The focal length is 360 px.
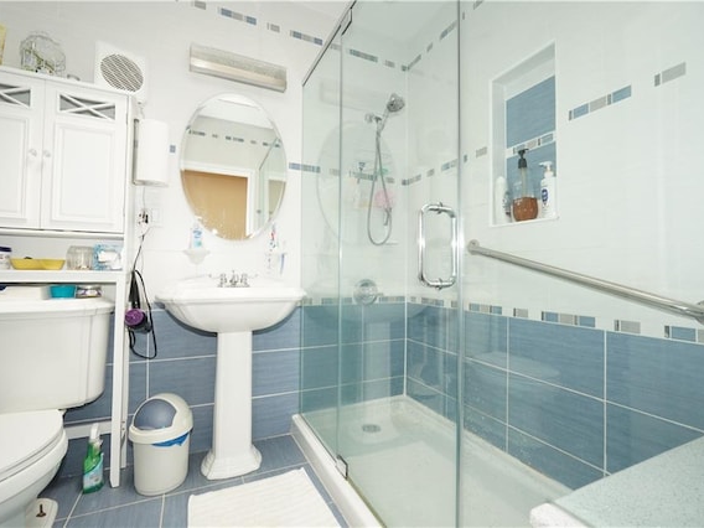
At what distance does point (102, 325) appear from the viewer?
4.65 ft

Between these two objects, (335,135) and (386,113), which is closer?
(386,113)

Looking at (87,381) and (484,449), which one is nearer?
(484,449)

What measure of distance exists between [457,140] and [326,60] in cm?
112

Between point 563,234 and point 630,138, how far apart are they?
346mm

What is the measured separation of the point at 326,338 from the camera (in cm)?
171

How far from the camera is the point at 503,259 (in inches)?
48.4

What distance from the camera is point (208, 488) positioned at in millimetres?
1462

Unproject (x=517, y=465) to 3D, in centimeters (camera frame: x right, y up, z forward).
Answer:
(55, -68, 122)

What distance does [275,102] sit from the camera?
198 cm

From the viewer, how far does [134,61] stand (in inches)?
60.7

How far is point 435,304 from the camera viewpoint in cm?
112

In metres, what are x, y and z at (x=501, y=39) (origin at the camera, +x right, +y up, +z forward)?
(0.57, 0.86, 1.38)

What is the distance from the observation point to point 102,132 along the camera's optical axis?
1409mm

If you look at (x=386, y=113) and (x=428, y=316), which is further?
(x=386, y=113)

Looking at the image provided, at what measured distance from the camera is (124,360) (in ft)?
5.09

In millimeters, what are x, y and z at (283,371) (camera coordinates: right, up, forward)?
(-375, -580, 1931)

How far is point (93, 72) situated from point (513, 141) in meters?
1.85

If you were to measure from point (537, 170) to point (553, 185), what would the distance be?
0.10 metres

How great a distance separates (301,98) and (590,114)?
144 centimetres

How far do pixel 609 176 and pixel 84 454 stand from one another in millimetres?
2310
